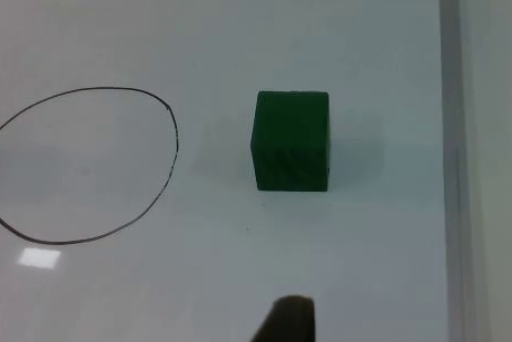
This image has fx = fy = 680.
- If we keep only the pixel columns to the right of the green cube at [292, 119]'s center, is the circle at [81, 163]'s center kept?
= no
- Trading the positions of the green cube at [292, 119] and the circle at [81, 163], which of them, the green cube at [292, 119] or the circle at [81, 163], moves to the right?
= the circle
- To keep a napkin apart from the board at [170, 292], which side of the photo, right or left, should it be placed on?
= right
